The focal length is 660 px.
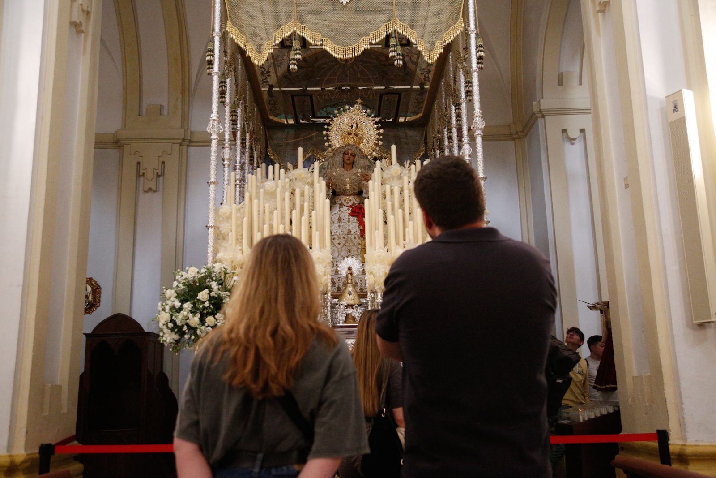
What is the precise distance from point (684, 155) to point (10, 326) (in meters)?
4.47

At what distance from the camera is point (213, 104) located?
618 centimetres

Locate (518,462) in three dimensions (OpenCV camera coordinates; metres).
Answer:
(0.46, 0.64, 1.89)

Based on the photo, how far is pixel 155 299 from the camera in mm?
9242

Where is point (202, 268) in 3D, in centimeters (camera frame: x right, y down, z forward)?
(-119, 23, 505)

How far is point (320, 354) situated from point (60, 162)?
12.4 feet

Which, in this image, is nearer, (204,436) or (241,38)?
(204,436)

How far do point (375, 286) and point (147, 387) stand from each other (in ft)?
10.4

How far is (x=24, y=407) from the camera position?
4.26 m

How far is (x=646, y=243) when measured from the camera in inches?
165

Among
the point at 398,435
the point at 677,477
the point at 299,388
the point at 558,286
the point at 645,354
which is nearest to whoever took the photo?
the point at 299,388

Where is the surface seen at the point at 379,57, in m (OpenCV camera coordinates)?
(0.29, -2.45, 8.89)

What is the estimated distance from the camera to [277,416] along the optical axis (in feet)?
6.25

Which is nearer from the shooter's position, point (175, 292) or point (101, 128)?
point (175, 292)

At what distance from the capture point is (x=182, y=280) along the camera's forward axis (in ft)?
15.8

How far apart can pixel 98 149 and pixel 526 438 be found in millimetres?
9281

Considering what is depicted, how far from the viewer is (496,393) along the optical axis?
1.92 m

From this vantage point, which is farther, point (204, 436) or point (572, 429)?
point (572, 429)

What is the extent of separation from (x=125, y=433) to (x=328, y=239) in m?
3.29

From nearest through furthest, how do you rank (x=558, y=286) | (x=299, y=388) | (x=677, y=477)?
(x=299, y=388) → (x=677, y=477) → (x=558, y=286)

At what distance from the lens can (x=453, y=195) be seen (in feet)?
7.00

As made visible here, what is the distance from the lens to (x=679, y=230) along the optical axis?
4.15 meters

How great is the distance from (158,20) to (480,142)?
19.5ft
